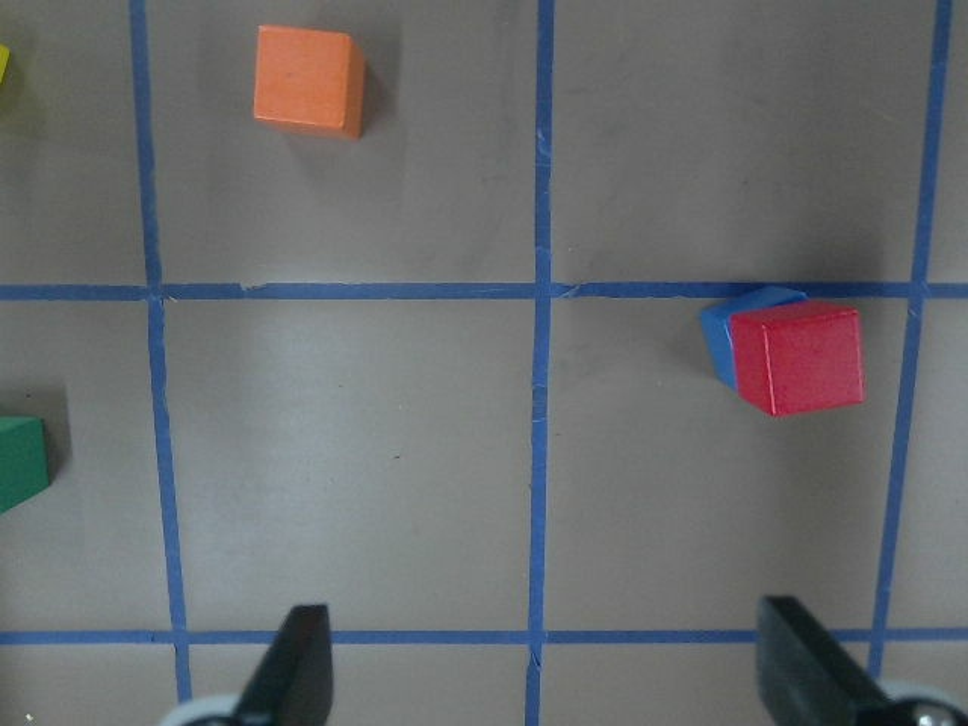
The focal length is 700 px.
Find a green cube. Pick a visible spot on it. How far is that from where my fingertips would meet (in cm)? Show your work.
Where the fingertips would meet: pixel (538, 616), depth: about 16.0 cm
Green cube: pixel (24, 480), depth: about 44.0 cm
Forward = object depth - fingertip depth = 44.0 - 16.0 = 28.0 cm
Right of the fingertips: about -30.2 cm
Down from the fingertips: about 1.6 cm
Straight-line distance = sqrt(forward^2 + right^2 + down^2) = sqrt(28.0^2 + (-30.2)^2 + 1.6^2) = 41.2 cm
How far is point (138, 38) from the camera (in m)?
0.418
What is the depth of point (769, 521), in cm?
46.8
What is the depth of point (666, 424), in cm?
45.7
